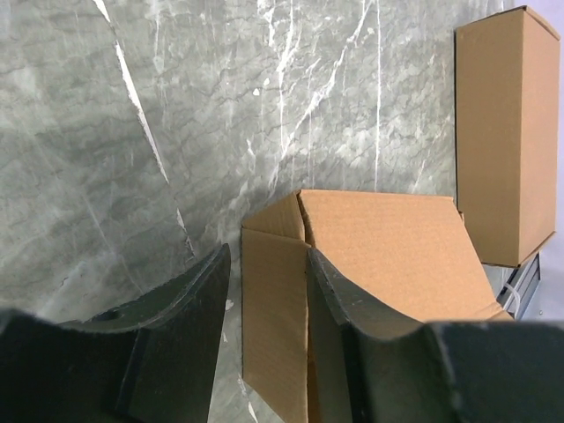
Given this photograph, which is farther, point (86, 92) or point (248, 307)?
point (248, 307)

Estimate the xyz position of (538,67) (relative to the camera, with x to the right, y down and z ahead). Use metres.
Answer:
(0.279, -0.158, 0.368)

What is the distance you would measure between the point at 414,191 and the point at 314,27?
0.178 meters

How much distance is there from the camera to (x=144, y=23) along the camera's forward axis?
15.4 cm

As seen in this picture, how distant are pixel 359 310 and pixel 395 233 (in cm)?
13.0

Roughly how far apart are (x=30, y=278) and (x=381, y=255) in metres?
0.161

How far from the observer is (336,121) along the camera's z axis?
0.246m

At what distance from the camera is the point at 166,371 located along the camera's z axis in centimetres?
6.9

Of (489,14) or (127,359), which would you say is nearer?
(127,359)

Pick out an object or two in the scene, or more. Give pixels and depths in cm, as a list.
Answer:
- cardboard box (508, 133): 34.7 cm

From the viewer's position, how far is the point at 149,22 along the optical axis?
0.156 meters

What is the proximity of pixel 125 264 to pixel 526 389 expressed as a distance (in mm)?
155

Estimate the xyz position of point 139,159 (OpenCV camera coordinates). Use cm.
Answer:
(-6.4, -2.4, 15.6)

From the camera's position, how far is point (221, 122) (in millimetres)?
184

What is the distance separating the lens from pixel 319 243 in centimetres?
15.9

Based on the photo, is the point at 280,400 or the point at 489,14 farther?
the point at 489,14

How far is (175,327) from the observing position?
0.075m

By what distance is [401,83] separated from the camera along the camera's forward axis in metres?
0.302
